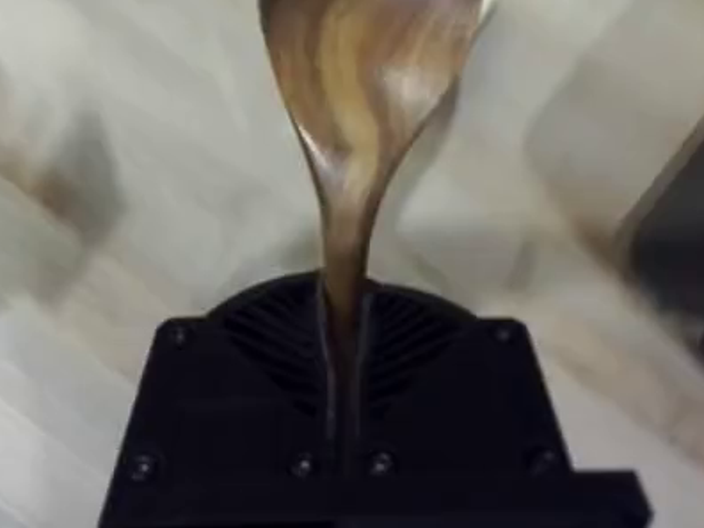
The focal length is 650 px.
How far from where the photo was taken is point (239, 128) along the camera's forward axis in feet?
1.124

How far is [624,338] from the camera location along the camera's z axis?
353 mm

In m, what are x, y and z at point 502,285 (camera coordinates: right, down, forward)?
(0.080, 0.011, 0.350)

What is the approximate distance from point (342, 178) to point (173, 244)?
0.177 m

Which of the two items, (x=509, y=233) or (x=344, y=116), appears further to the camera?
(x=509, y=233)

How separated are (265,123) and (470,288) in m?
0.140

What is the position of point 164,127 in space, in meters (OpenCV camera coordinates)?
(-0.100, -0.073, 0.341)

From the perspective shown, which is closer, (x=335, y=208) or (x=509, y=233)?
(x=335, y=208)

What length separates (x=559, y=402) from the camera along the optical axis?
0.352 meters

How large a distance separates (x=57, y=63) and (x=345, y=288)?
239 mm

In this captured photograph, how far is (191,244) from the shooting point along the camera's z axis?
0.342m

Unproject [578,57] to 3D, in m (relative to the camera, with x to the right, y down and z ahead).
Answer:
(0.122, -0.112, 0.350)

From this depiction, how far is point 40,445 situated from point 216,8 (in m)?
0.249

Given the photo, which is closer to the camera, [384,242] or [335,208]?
[335,208]

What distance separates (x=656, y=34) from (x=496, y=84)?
9.2 cm

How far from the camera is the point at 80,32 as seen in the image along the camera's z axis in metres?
0.338

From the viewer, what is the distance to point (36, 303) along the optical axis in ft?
1.112

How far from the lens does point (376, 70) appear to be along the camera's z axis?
0.615 feet

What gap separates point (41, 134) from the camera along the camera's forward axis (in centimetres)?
33.8

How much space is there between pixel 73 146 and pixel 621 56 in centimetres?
29.8

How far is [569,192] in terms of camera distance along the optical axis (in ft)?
1.151
